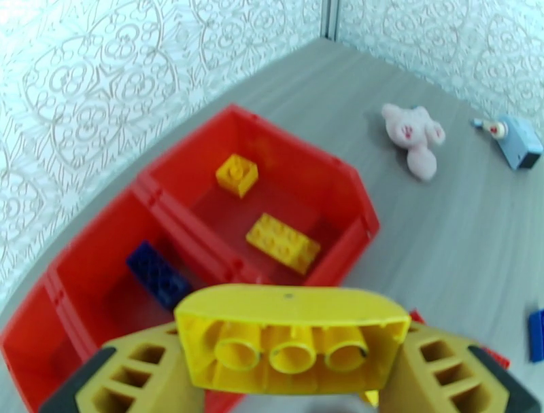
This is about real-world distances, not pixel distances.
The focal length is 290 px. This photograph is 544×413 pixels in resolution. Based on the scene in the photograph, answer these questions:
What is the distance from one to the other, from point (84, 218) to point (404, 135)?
1.331 feet

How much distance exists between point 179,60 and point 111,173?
0.184 m

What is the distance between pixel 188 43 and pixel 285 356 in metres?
0.387

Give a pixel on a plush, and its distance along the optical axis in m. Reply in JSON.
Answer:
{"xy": [411, 136], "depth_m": 0.304}

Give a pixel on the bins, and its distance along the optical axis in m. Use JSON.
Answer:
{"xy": [353, 187], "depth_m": 0.224}

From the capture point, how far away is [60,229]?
0.292 m

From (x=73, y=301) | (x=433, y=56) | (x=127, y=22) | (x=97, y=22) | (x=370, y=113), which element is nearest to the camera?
(x=73, y=301)

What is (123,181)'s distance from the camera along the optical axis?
1.054 feet

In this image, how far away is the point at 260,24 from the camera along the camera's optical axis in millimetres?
409

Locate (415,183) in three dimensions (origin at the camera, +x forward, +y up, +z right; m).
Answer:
(0.309, 0.016, 0.154)

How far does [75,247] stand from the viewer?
18.0cm

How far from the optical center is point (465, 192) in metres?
0.302

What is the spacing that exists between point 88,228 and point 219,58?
319 mm

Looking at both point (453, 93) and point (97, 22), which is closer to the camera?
point (97, 22)

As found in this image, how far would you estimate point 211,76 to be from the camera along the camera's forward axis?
1.318 ft

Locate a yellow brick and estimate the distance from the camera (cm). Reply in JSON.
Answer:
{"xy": [290, 333], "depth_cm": 6.6}

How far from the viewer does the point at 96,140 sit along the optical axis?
0.296 meters

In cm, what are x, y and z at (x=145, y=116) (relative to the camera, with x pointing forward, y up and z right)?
(34.5, 11.2, -19.1)

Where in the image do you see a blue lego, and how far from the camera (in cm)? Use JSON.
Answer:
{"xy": [158, 272], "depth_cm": 22.9}

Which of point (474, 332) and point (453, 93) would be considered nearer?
point (474, 332)

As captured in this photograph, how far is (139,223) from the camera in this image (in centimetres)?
23.2
